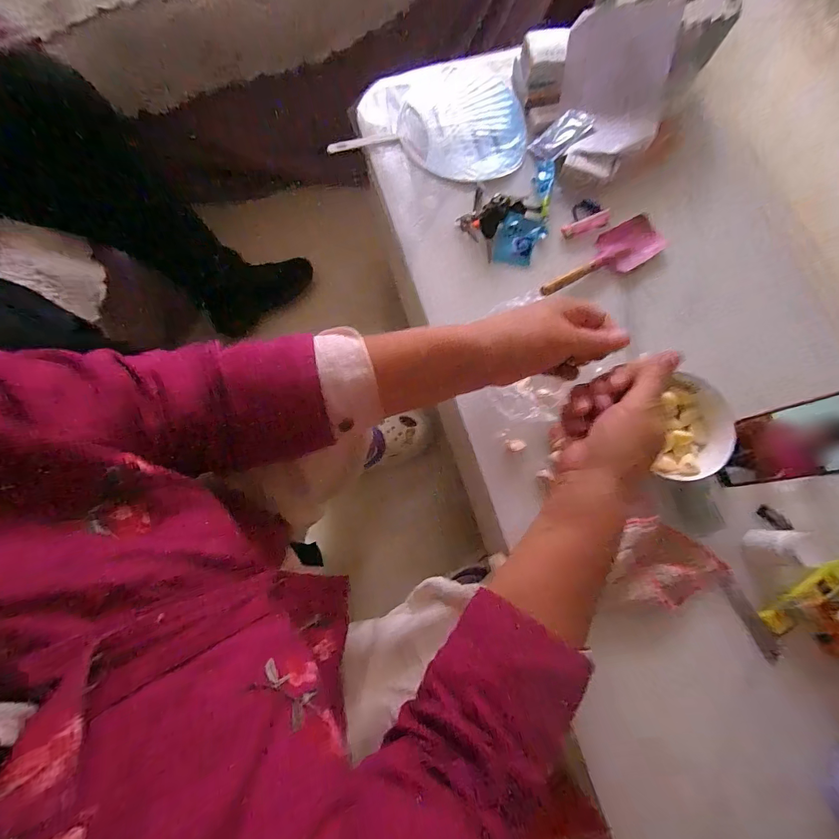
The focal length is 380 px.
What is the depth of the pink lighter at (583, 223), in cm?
57.8
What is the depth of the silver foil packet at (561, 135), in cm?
59.6
